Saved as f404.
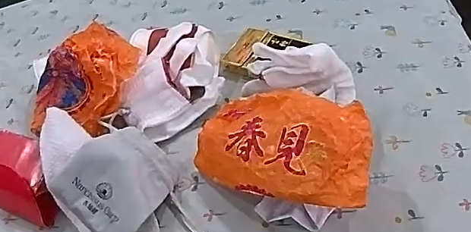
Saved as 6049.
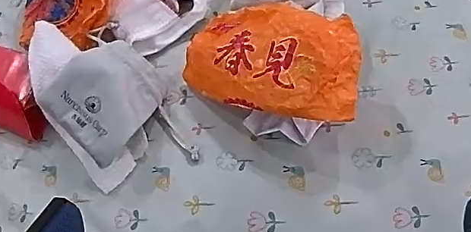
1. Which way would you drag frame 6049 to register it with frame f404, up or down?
down
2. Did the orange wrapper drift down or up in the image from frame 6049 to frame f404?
down
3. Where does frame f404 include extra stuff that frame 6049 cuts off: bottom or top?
top
